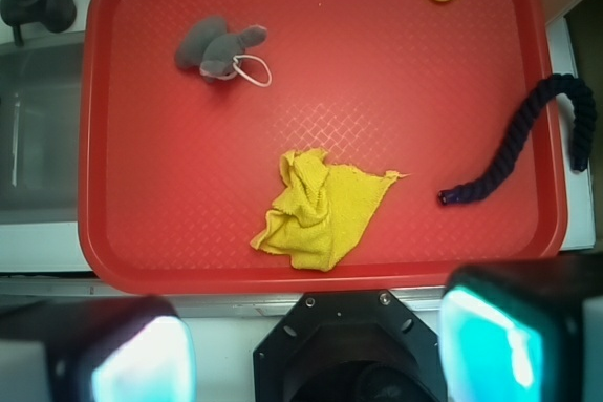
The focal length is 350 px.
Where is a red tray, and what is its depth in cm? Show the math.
Location: (316, 273)
Edges: (81, 122), (557, 115)
Size in the image = sqrt((557 - 81)^2 + (122 - 115)^2) = 476 px
Actual size: about 41.1 cm
Depth = focal length * actual size / size in the image = 350 * 41.1 / 476 = 30.2 cm
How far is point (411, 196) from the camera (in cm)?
29.8
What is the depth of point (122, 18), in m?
0.307
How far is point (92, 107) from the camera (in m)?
0.289
